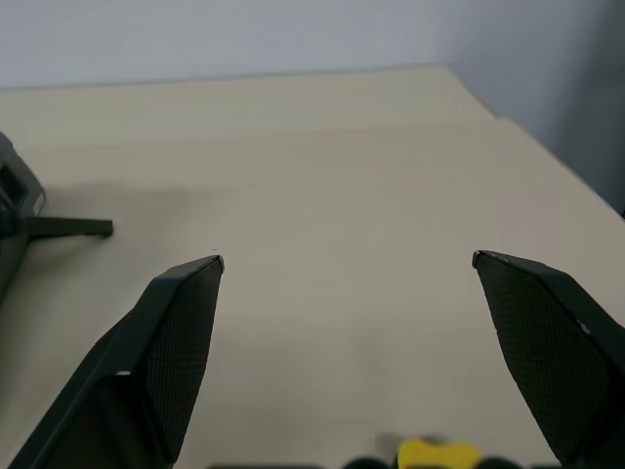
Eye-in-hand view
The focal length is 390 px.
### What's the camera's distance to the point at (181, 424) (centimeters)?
around 7 centimeters

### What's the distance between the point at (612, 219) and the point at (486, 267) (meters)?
around 0.26 meters

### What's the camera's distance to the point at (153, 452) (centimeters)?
around 7 centimeters

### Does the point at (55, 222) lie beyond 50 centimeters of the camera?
no

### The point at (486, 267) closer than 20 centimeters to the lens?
yes

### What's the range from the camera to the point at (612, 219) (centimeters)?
around 28 centimeters

